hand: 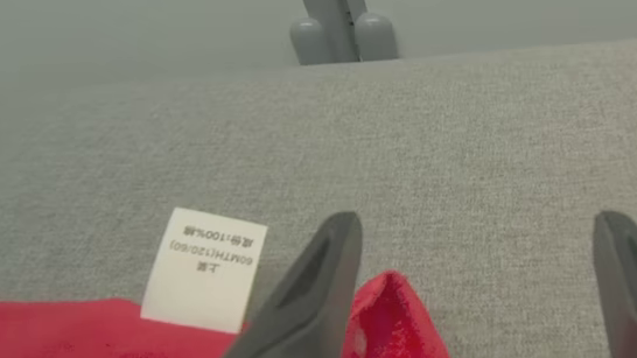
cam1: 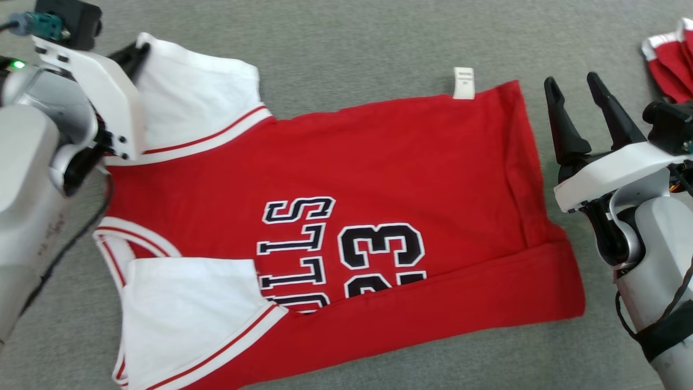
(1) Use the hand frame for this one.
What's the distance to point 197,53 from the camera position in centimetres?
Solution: 70.8
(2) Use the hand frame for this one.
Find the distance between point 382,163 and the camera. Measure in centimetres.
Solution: 22.2
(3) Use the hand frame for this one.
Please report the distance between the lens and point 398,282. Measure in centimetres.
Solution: 14.2
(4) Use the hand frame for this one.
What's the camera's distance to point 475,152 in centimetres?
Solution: 21.3
